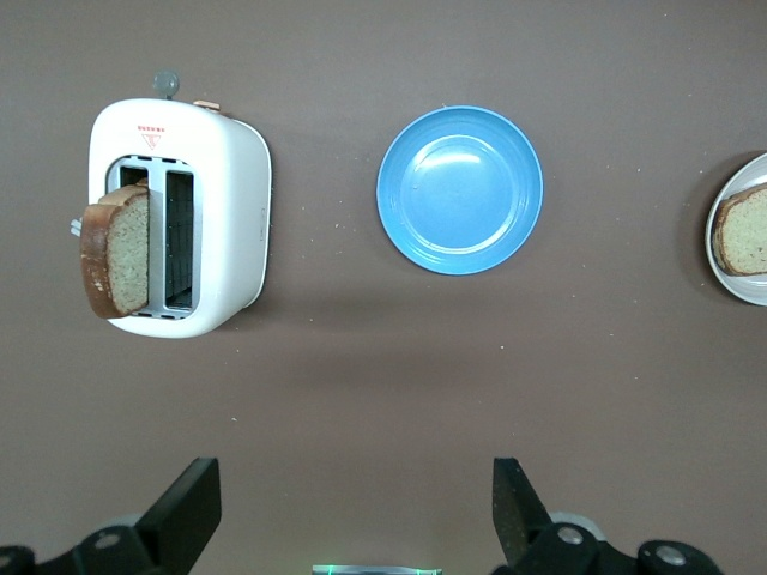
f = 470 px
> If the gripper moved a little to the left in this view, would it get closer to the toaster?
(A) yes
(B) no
(A) yes
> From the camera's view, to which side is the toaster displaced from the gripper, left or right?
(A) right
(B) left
(B) left
